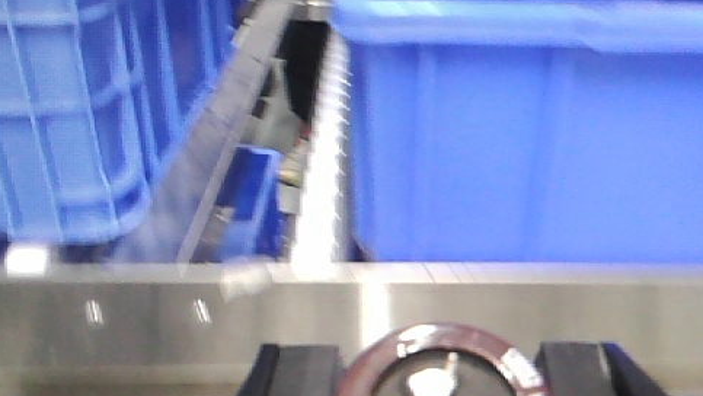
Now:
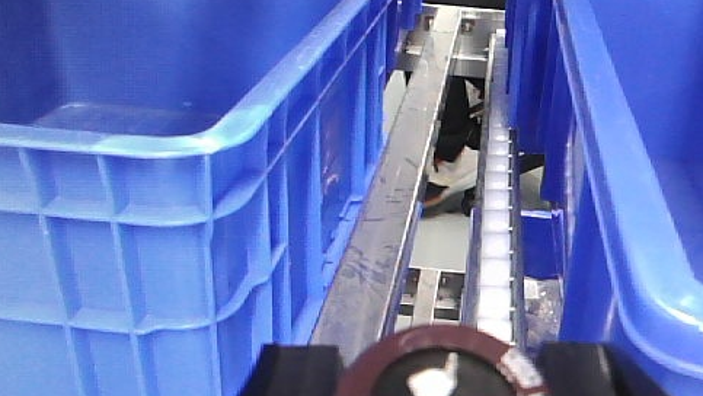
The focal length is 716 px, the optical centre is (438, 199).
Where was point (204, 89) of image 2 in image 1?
hidden
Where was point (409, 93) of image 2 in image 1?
[257, 17]
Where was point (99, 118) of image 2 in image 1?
out of view
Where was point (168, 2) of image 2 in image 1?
out of view
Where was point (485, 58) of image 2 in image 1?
[334, 4]
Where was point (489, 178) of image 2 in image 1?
[327, 74]
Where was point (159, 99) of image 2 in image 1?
hidden
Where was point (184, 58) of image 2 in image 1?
out of view
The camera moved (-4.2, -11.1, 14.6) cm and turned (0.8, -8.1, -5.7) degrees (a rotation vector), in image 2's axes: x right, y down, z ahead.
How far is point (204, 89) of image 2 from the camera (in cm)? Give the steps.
Match in image 1: hidden, so can't triangulate
Depth by eye ≈ 66.4 cm
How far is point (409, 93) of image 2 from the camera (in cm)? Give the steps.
Match in image 1: (257, 17)
Lens distortion: small
Without the rotation = (257, 17) rotated by (-0.8, 8.1, 5.7) degrees = (380, 20)
Shift in y = 20 - 93 = -73 px
Pixels from centre = 20 - 199 = -179 px
Depth = (focal length · move down - pixels from centre · move ahead) / shift = (716 · (-11.1) - (-179) · 14.6) / (-73) = (-7947.6 - (-2613.4)) / (-73) = -5334.2 / (-73) = 73.1 cm
